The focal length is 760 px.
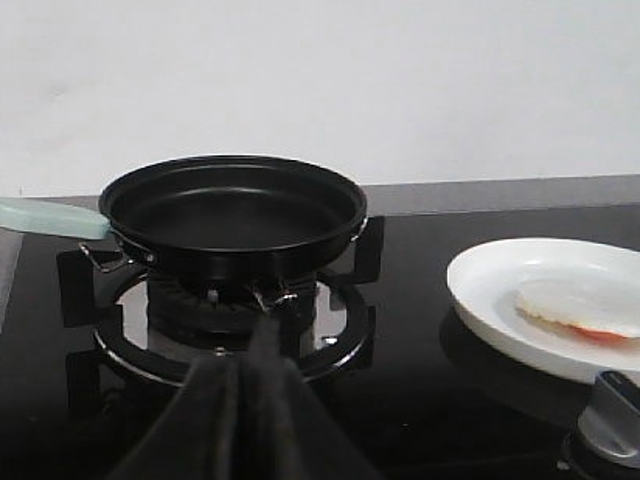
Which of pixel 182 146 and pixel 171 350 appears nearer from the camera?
pixel 171 350

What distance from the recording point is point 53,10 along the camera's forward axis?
2.104 feet

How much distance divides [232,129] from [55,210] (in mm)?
364

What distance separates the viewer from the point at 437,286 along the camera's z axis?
57.8 cm

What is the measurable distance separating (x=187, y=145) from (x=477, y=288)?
1.055 ft

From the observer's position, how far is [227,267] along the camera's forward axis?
398 millimetres

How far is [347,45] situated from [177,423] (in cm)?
66.5

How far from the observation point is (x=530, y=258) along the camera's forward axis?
0.590 meters

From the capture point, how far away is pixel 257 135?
0.741 metres

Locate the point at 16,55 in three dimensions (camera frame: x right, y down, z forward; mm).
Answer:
(-265, -162, 648)

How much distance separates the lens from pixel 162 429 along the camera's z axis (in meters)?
0.096

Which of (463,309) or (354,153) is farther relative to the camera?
(354,153)

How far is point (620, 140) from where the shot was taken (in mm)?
861

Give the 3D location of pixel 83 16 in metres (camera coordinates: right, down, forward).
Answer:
(-0.206, -0.195, 0.650)

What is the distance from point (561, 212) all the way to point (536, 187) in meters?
0.079

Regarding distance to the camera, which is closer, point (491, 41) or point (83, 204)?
point (83, 204)

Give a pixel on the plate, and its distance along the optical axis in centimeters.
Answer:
[483,289], 55.0 centimeters

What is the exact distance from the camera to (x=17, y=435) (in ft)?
1.242
